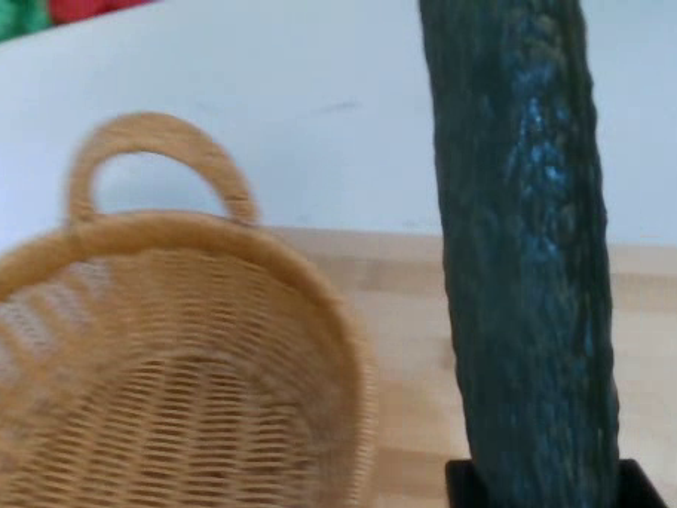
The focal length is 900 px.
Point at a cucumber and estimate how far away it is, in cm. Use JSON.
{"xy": [529, 299], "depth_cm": 15.0}
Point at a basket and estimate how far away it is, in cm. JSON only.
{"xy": [113, 489], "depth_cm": 47.7}
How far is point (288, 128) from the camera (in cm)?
59.1
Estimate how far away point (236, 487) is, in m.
0.459
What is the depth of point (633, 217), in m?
0.499
